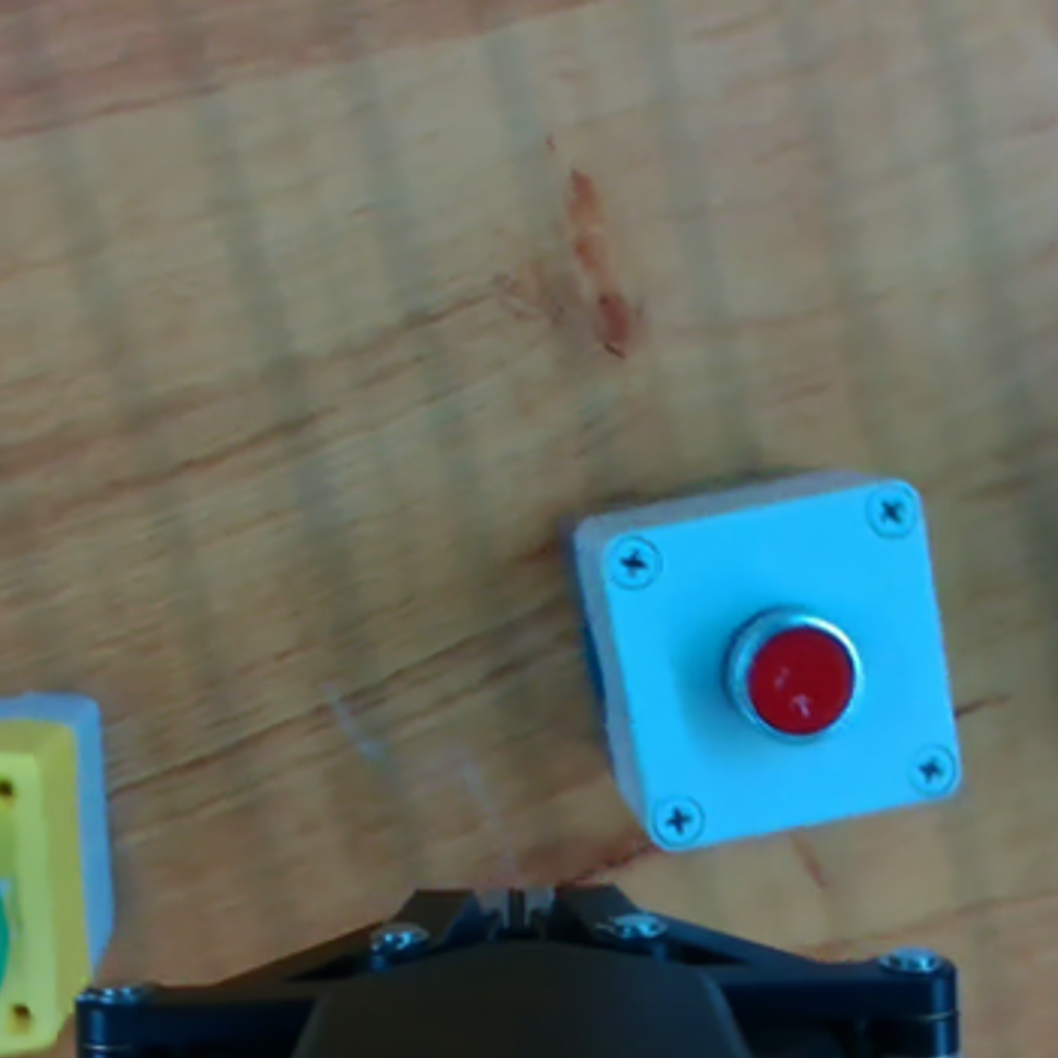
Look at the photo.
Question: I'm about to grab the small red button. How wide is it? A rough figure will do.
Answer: Looks like 1 in.

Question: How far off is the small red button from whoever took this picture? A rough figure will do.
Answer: Looks like 12 in.

